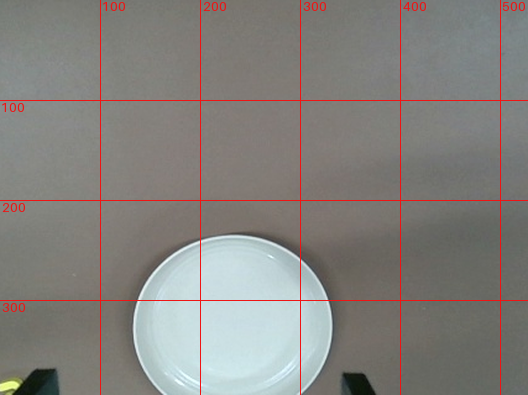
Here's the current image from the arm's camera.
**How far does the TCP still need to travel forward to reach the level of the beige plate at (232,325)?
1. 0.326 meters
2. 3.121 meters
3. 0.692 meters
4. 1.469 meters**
1

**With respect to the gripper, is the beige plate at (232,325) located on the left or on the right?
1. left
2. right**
2

